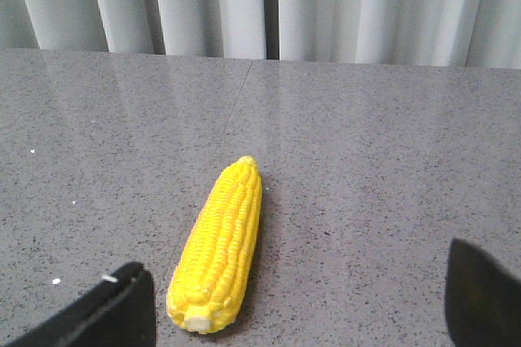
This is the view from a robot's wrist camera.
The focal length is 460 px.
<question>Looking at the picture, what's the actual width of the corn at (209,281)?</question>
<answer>Roughly 4.7 centimetres.</answer>
